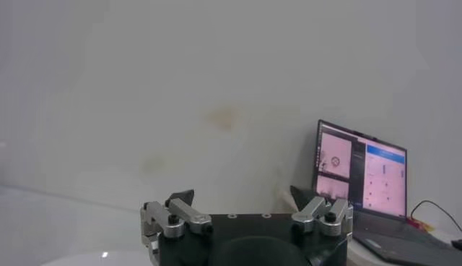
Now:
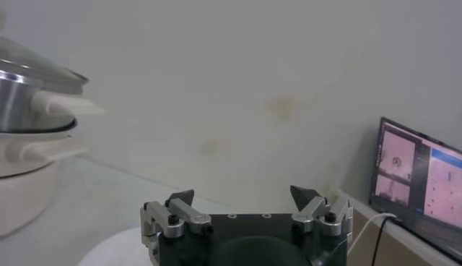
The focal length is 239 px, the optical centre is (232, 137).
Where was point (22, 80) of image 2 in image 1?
out of view
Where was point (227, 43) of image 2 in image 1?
[160, 59]
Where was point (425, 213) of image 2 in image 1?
[364, 206]
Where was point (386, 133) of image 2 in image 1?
[324, 134]
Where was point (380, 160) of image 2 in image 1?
[319, 161]
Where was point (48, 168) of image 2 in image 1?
out of view
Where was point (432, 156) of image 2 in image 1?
[367, 152]
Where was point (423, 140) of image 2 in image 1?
[358, 138]
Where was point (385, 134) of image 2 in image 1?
[322, 136]
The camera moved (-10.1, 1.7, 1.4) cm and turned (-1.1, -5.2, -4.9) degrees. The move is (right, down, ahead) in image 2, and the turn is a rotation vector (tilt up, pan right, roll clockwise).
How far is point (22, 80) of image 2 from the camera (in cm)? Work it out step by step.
Same point in image 1: out of view, so can't triangulate
Estimated depth ≈ 25.6 cm
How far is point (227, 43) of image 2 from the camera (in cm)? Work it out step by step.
Same point in image 1: (160, 59)
Lens distortion: small
Without the rotation = (160, 59) rotated by (1.1, 5.2, 4.9) degrees = (190, 51)
Parallax in x = 190 - 227 = -37 px
Pixels from centre = 190 - 232 = -42 px
Depth = (focal length · move right - pixels from centre · move ahead) / parallax = (239 · (-10.1) - (-42) · 1.4) / (-37) = (-2413.9 - (-58.8)) / (-37) = -2355.1 / (-37) = 63.7 cm
